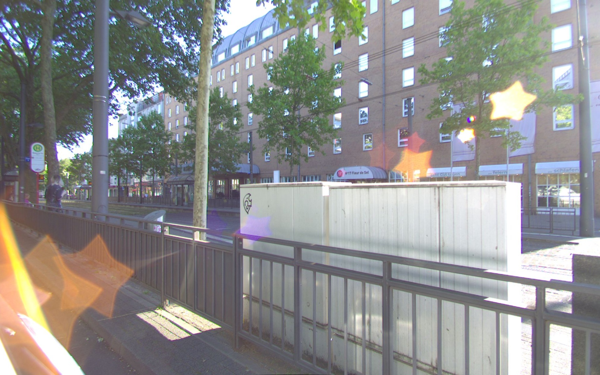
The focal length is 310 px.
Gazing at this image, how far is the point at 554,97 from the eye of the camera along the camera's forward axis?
37.6ft

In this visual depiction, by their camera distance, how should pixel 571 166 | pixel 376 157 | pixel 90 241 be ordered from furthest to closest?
1. pixel 376 157
2. pixel 571 166
3. pixel 90 241

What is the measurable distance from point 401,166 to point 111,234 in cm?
2811

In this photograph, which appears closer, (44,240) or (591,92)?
(44,240)

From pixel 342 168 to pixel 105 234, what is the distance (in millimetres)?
27168

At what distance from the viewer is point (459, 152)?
867 inches

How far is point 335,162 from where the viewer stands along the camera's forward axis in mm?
35021

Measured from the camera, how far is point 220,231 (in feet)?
44.3

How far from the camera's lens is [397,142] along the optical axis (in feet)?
98.7

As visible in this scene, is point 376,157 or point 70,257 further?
point 376,157

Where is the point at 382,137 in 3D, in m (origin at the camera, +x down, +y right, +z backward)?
(-4.76, 8.69, -31.16)

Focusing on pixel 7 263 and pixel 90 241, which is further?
pixel 7 263

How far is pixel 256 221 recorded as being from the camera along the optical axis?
1888cm

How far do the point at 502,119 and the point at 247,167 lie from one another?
17.2 metres

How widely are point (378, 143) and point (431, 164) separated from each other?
569cm

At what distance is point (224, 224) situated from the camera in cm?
1652

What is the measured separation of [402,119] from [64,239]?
28.4 m

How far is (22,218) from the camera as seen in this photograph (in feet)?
37.7

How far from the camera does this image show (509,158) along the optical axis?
23.8 m

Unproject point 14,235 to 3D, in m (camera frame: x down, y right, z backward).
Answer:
(1.55, -9.20, -10.22)

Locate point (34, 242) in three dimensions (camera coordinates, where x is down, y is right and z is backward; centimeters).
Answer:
(153, -737, -881)

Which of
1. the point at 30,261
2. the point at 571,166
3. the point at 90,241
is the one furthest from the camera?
the point at 571,166

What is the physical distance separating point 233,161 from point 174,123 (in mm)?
37193
